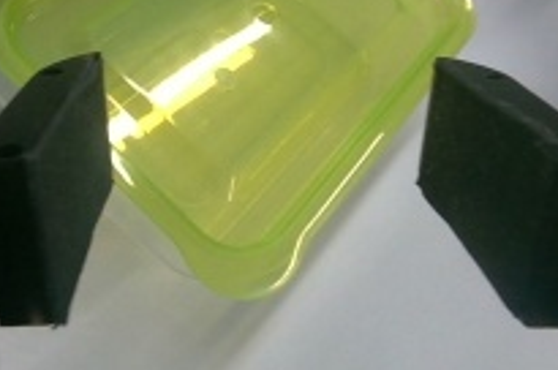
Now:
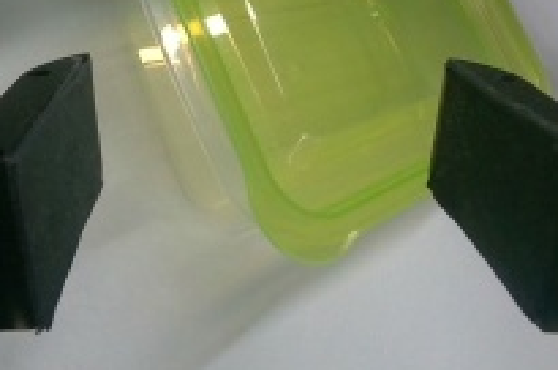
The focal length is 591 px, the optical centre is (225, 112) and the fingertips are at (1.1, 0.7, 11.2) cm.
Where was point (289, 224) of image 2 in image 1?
[235, 265]
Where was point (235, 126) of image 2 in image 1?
[143, 194]
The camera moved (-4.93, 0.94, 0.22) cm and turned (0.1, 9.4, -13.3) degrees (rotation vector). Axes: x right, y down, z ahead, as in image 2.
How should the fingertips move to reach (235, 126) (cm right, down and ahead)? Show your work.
In image 1: (143, 194)
Lens distortion: small
Corrected for the turn = (143, 194) rotated by (-0.1, -9.4, 13.3) degrees = (24, 165)
Shift in x = 24 - 235 = -211 px
Pixels from centre = 24 - 225 = -201 px
Depth = (focal length × move right - pixels from centre × move ahead) / shift = (591 × (-4.93) - (-201) × 0.22) / (-211) = (-2913.63 - (-44.22)) / (-211) = -2869.41 / (-211) = 13.6 cm
Right of the camera = (x - centre x) × depth / focal length = (235 - 225) × 13.6 / 591 = 0.2 cm
Down from the camera = (y - centre y) × depth / focal length = (126 - 112) × 13.6 / 591 = 0.3 cm
From the fingertips = (right, down, depth) - fingertips = (0.2, 0.3, 13.6) - (1.1, 0.7, 11.2) = (-0.9, -0.4, 2.4) cm
If I closed now, would that point be between the fingertips? no
